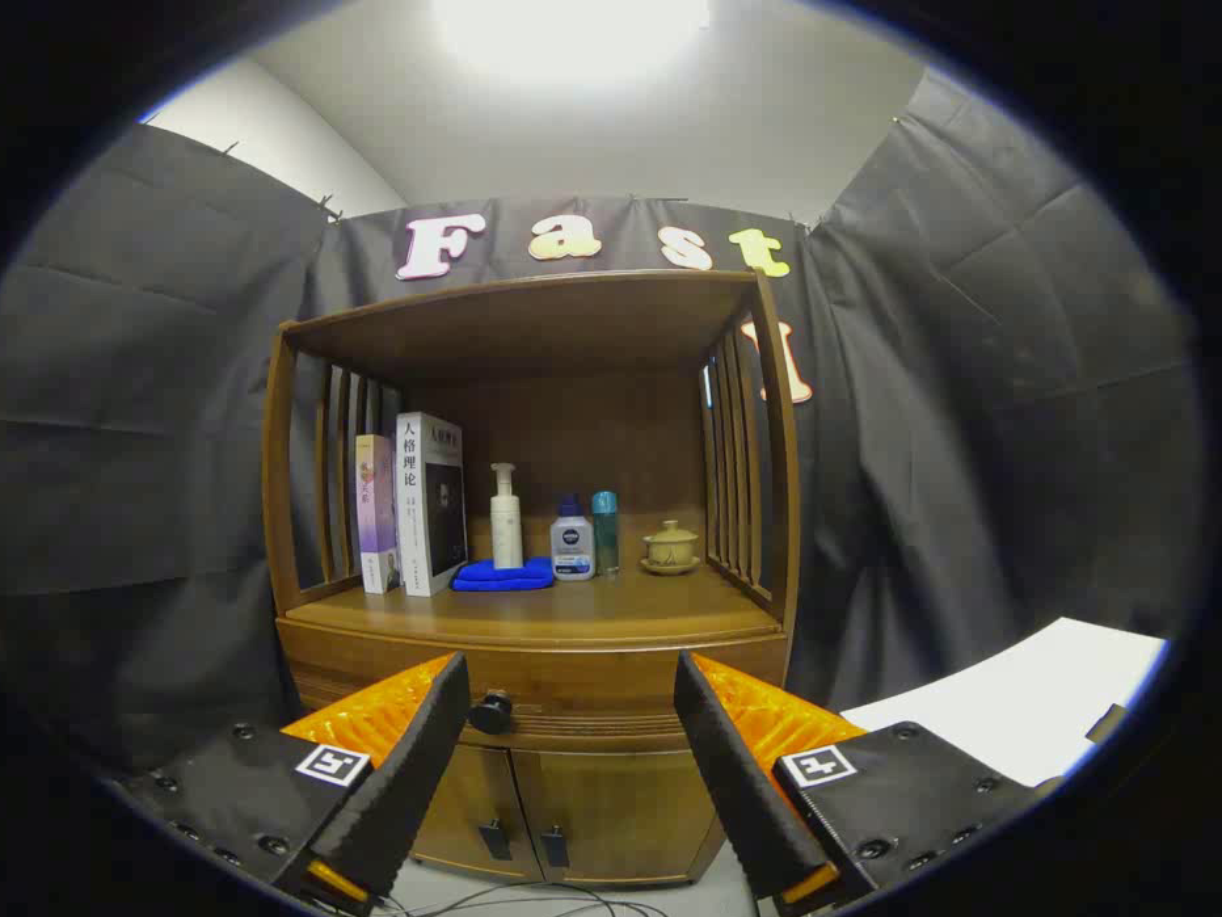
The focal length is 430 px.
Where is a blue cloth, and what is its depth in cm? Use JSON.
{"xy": [483, 575], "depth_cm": 55.0}
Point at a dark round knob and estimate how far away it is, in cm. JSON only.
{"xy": [488, 716], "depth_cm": 31.9}
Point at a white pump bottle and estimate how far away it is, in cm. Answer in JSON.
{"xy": [505, 503], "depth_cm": 61.9}
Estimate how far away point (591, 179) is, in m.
1.79
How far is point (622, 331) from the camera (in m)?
0.51
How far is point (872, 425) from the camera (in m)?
0.96
